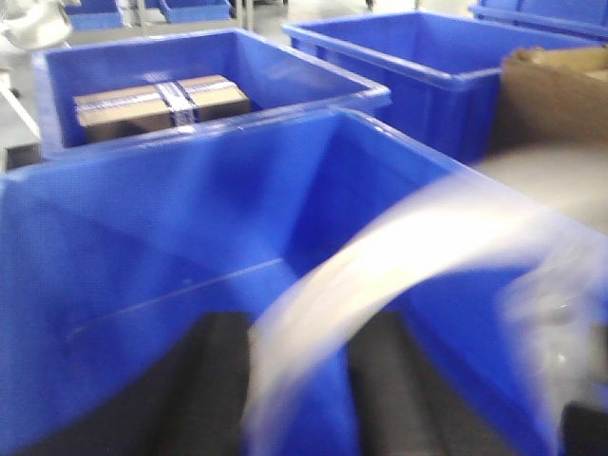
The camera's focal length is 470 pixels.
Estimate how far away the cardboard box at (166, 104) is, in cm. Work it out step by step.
Physical size ≈ 26.6 cm
Edges: (78, 120), (242, 92)
Size in the image = √((242 - 78)² + (120 - 92)²) = 166 px
Distance = focal length × physical size / size in the image = 470 × 26.6 / 166 = 75.3 cm
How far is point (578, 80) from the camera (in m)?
0.497
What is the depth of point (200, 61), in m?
0.881
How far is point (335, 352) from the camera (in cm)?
44.0
